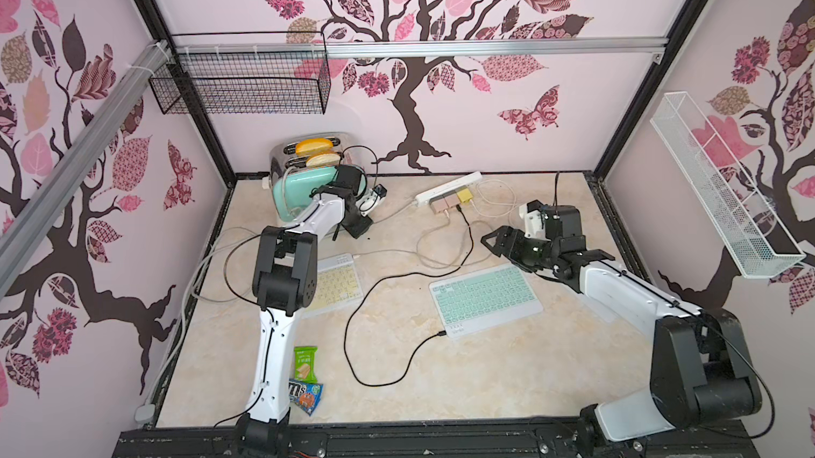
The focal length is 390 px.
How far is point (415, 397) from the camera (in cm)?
82.2
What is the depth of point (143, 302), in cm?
86.7
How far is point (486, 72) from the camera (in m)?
1.023
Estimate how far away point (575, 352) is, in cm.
87.9
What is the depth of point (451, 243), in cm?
106.9
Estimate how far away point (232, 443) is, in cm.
76.0
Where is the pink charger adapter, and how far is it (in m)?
(440, 206), 1.131 m
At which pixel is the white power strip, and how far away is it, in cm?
(422, 200), 113.0 cm
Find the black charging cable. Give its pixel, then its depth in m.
(463, 216), 1.130 m
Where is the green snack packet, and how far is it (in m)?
(305, 359), 0.860 m
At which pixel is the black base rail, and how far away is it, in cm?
(527, 447), 76.2 cm
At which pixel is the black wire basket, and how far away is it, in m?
(275, 72), 0.957 m
